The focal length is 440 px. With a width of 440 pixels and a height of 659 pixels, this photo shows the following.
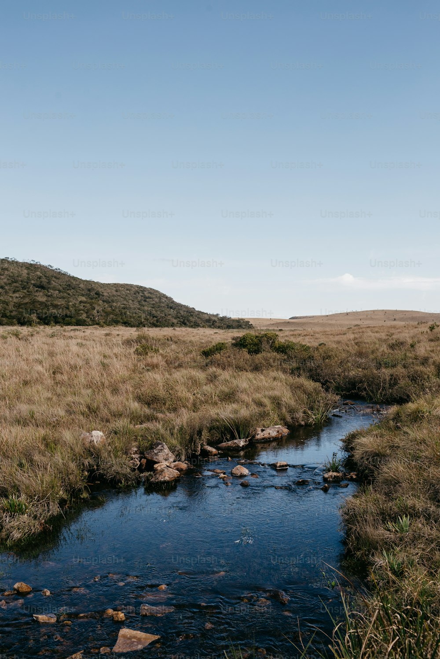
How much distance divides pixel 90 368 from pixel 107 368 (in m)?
0.54

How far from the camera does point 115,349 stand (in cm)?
1766

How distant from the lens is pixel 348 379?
15.6m

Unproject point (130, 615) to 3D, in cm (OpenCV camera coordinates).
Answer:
(-86, 276, 425)

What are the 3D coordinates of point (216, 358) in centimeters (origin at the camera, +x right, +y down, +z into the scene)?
(-13, 114, 1716)

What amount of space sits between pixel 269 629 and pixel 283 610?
1.00 feet

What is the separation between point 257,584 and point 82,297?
58314 mm

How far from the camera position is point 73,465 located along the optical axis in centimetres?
732

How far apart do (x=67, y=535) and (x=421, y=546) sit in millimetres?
4387

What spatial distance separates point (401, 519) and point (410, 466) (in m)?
1.40

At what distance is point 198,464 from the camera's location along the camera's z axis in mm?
8680

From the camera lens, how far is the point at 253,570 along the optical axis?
4.98 m

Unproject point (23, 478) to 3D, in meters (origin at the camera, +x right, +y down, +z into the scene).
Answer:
(-2.89, 2.20, 6.48)

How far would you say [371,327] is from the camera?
41.7 m

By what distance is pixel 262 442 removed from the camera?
10102 mm

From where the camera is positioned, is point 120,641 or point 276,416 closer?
point 120,641

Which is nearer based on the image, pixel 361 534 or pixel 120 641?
pixel 120 641

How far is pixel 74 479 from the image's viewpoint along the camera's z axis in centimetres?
714

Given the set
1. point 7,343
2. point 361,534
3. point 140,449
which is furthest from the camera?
point 7,343

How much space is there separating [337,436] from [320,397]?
247cm

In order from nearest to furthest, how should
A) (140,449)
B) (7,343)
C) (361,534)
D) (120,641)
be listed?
(120,641), (361,534), (140,449), (7,343)

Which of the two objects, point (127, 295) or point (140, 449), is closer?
point (140, 449)

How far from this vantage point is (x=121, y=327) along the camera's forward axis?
4522 cm
